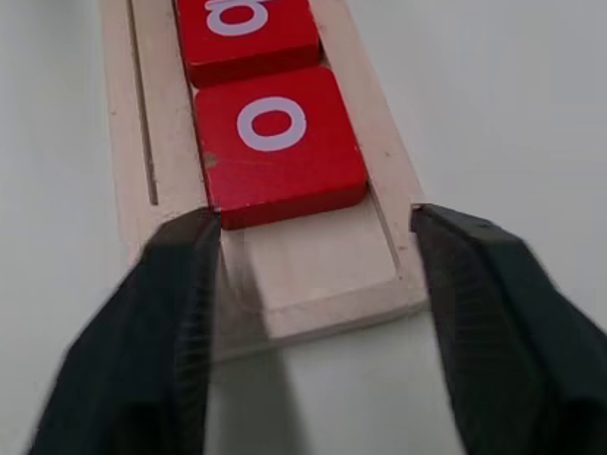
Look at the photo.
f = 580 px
I need the 3D location of the red tile in the camera's coordinate frame (x forward, y left, z up). What is it in metres? (0.117, -0.004, 0.005)
